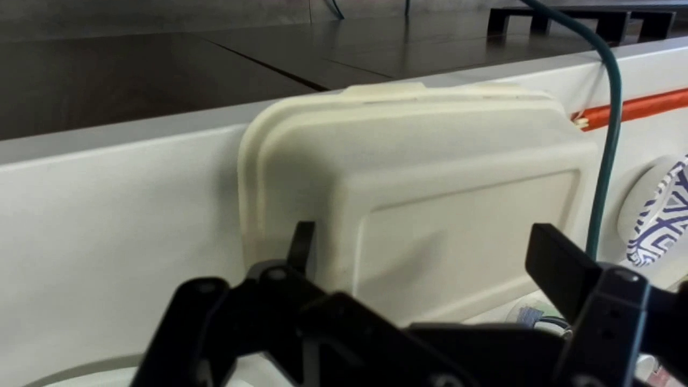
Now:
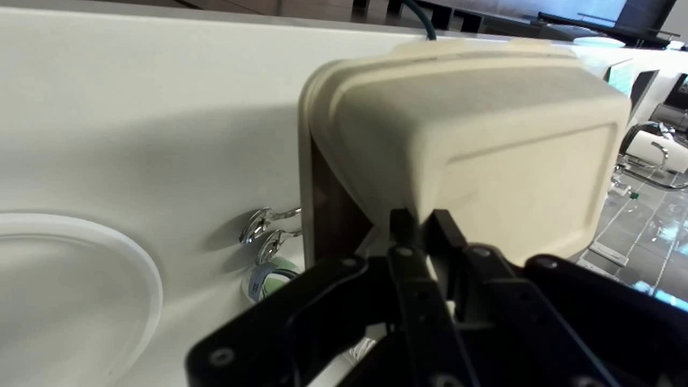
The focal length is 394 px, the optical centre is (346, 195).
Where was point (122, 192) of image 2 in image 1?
hidden
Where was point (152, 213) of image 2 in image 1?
hidden
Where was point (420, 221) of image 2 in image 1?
moved
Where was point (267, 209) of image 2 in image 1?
hidden
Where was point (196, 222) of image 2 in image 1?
hidden
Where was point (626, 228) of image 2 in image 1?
out of view
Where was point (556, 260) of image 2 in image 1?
on the gripper
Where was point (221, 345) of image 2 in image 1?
on the gripper
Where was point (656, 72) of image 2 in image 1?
out of view
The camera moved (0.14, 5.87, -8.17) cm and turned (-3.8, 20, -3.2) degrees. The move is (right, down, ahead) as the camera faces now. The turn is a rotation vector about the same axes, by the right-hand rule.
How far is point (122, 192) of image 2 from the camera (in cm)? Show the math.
Same point in image 1: hidden, so can't triangulate
Depth by eye ~ 28.6 cm
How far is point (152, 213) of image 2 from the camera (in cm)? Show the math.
Same point in image 1: hidden, so can't triangulate
Depth by eye ~ 31.0 cm
